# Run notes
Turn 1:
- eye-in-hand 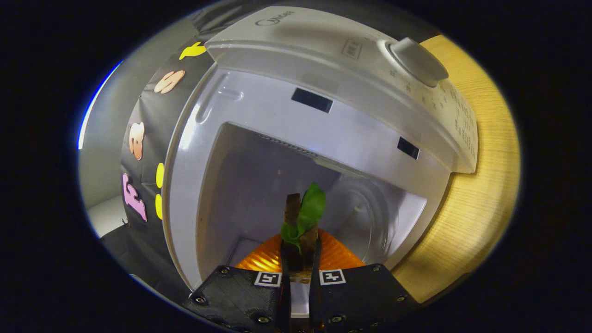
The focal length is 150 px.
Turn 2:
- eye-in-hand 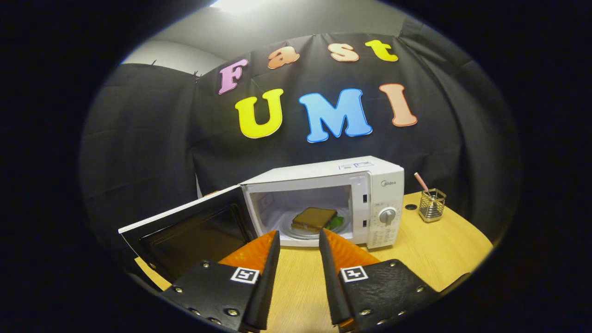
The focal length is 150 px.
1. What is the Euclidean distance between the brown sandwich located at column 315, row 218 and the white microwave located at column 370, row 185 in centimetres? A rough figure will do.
22 cm
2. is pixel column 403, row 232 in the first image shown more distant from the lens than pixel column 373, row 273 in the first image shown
yes
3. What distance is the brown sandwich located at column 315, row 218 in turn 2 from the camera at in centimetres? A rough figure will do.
43 cm
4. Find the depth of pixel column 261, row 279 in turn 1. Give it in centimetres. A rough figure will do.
6 cm
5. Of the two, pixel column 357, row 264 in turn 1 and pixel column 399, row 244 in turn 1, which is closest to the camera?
pixel column 357, row 264 in turn 1
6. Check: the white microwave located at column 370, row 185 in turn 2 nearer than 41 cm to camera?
yes
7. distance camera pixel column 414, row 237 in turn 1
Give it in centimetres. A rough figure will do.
11 cm
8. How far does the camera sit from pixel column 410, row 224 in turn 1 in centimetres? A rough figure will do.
11 cm
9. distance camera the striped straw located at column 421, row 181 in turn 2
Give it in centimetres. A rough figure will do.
41 cm
